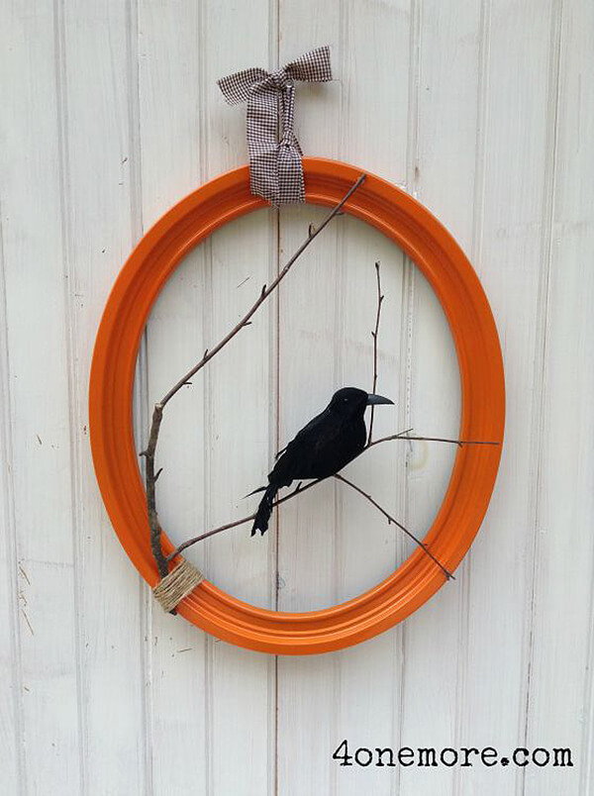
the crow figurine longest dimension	0.179 m.
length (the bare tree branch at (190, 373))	0.434 m.
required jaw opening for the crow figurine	0.055 m.
